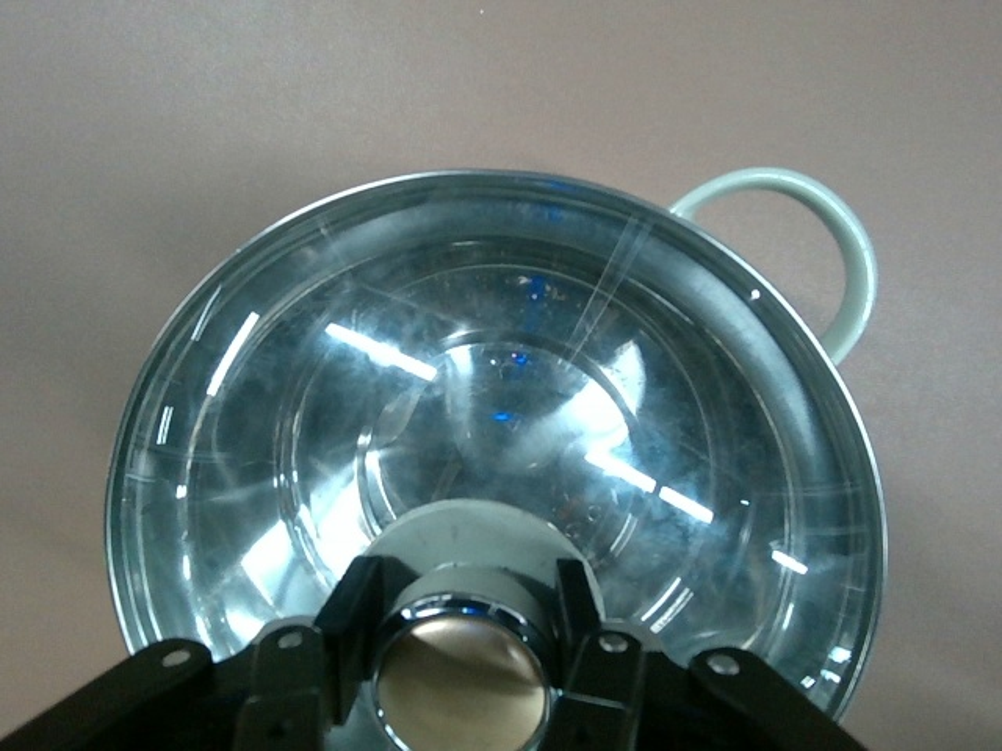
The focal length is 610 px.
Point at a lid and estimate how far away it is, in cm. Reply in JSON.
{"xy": [534, 343], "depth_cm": 24.3}
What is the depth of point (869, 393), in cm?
30.3
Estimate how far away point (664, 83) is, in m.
0.28
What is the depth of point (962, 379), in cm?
30.0
